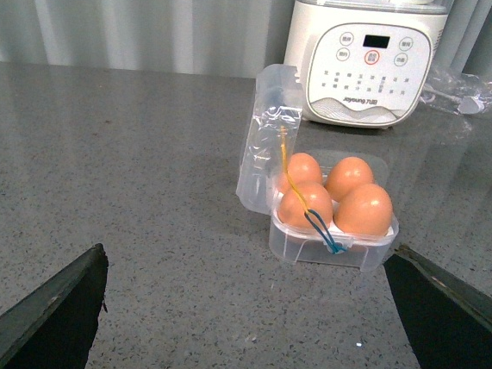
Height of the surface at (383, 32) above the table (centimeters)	14.8
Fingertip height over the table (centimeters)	13.6
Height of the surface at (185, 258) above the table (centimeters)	0.0
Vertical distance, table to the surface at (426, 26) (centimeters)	15.8
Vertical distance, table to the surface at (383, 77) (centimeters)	9.2
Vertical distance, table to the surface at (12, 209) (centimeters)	0.0
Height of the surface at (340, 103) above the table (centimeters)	5.1
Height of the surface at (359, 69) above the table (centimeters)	10.0
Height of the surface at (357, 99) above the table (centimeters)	5.9
